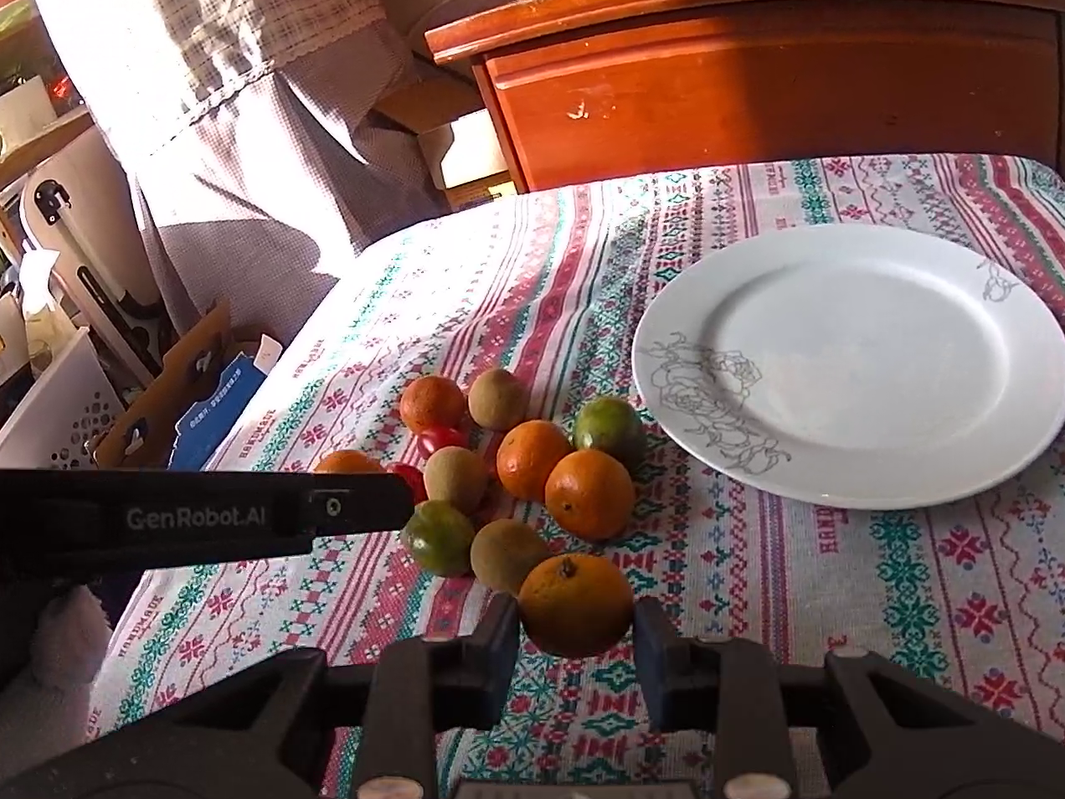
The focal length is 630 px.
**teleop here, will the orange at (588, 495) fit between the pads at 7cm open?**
Yes.

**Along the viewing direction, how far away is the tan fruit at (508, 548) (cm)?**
21.4cm.

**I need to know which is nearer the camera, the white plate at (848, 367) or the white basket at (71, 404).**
The white plate.

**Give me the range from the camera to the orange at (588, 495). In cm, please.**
21.6cm.

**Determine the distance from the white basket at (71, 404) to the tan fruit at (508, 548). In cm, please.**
67.4cm.

